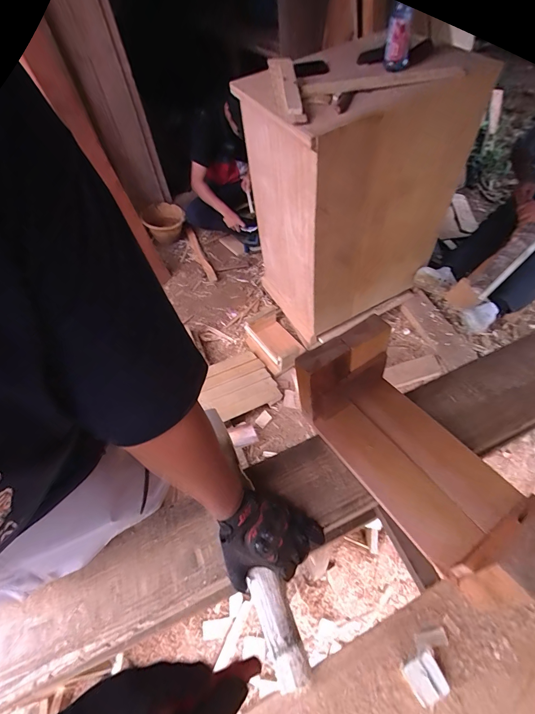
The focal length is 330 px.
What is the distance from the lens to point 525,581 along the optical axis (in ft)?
1.11

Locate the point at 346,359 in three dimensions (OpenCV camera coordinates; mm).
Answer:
(132, 5, 556)

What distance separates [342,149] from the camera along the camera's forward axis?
86.9 centimetres

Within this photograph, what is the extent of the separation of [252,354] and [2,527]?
1.26m

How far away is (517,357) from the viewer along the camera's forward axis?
0.69 metres

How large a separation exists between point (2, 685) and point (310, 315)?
48.31 inches

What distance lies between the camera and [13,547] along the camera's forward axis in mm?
423

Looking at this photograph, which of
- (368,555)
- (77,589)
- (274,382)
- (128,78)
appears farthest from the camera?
(128,78)

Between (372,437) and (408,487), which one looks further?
(372,437)

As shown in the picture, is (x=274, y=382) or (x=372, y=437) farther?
(x=274, y=382)

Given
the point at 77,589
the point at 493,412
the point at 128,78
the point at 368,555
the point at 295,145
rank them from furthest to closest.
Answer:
the point at 128,78 → the point at 368,555 → the point at 295,145 → the point at 493,412 → the point at 77,589

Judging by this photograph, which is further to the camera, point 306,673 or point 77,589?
point 77,589

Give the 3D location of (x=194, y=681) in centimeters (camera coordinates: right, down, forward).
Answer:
(-6.6, 29.3, 30.1)

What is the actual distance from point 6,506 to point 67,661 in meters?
0.38

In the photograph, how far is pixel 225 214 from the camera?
1.88 meters

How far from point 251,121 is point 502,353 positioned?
103.1cm

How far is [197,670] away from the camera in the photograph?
1.016 feet

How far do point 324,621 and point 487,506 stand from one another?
82.5 centimetres

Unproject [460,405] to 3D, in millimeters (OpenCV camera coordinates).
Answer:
(369, 92, 638)

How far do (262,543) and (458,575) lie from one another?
0.912 ft

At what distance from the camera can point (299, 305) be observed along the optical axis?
143.9 centimetres

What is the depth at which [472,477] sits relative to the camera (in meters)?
0.55

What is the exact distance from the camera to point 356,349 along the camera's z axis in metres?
0.56
